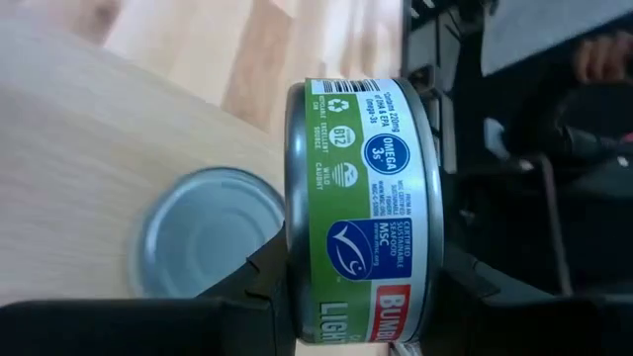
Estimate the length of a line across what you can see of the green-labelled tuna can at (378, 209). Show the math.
Real size ≈ 3.4 cm
Edges: (285, 211), (442, 209)
Apparent size = √((442 − 285)² + (211 − 209)²) = 157 px
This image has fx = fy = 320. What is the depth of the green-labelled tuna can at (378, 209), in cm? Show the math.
Distance = focal length × real size / apparent size = 320 × 3.4 / 157 = 6.9 cm
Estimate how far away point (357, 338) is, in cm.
7.8
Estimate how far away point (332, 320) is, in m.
0.073
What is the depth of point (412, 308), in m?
0.072
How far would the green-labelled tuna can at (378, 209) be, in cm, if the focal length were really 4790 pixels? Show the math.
Distance = focal length × real size / apparent size = 4790 × 3.4 / 157 = 103.7 cm
